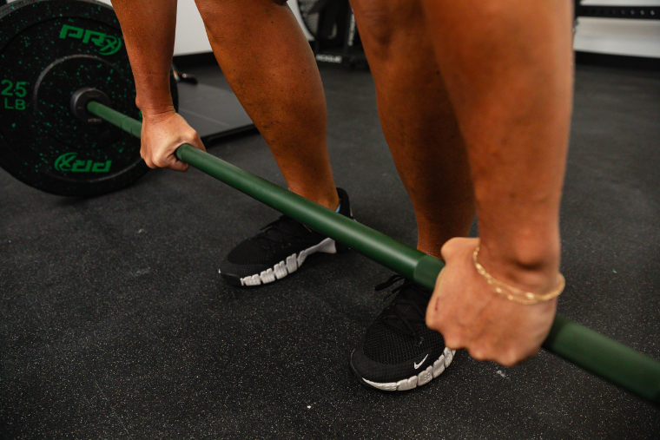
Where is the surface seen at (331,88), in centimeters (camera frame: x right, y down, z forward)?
(1, -85, 268)

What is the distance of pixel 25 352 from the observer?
2.45ft

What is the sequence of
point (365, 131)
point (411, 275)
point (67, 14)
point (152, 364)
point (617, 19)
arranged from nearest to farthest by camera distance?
point (411, 275) → point (152, 364) → point (67, 14) → point (365, 131) → point (617, 19)

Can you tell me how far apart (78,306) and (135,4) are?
0.60 meters

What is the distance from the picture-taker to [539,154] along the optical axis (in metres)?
0.29

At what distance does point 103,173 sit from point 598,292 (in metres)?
1.38

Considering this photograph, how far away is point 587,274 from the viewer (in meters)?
0.88

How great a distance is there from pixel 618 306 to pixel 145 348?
0.89 meters

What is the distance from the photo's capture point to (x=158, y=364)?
0.72 m

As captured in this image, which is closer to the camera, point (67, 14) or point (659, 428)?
point (659, 428)

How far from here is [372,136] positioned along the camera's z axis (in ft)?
5.89

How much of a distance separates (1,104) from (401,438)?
1290 millimetres

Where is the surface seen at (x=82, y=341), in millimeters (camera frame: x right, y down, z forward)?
(-461, 226, 770)

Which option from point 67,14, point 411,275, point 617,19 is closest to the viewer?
point 411,275

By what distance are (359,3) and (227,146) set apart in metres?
1.41

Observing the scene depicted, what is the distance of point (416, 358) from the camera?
0.65 meters

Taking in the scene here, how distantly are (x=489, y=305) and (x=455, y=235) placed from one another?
0.32m

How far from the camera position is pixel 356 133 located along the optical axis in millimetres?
1843

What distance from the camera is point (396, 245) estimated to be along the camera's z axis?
0.45 metres

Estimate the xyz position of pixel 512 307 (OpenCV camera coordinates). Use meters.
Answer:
(0.14, 0.07, 0.33)

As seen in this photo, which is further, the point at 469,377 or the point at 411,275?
the point at 469,377

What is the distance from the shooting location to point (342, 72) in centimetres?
321

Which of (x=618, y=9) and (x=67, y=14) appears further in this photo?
(x=618, y=9)
